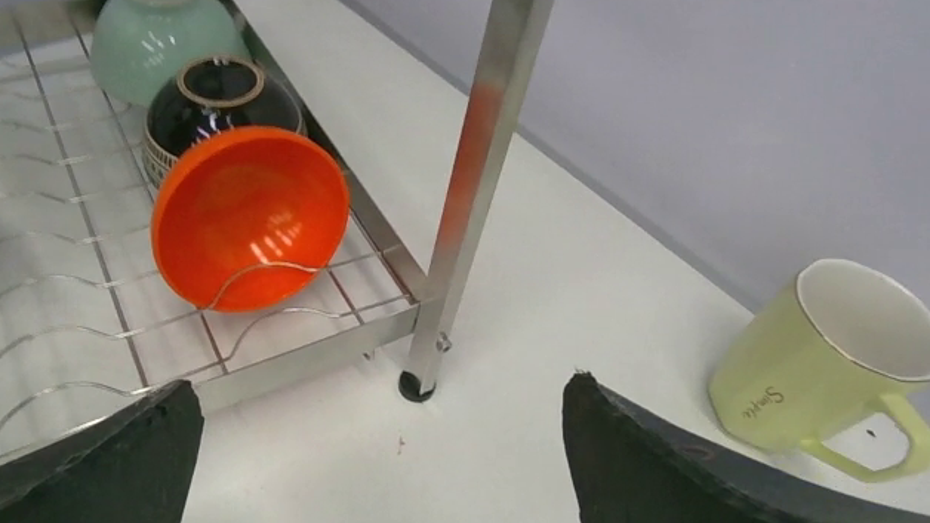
Horizontal alignment with the mug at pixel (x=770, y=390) requires moving which way, left or right? Answer: right
The gripper needs to line up with the dish rack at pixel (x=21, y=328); what side-to-side move does that take, in mm? Answer: left 228 millimeters
how far till the fingertips are even with the orange bowl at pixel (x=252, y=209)
In mm, please. Answer: ~199 millimeters
Distance from the jaw tips to the dish rack along the approach axis, in mm? Answer: ~166 millimeters
is the gripper right of the orange bowl Answer: yep
Along the tool's pointing axis, how far past the tip is the mug, in mm? Answer: ~119 millimeters
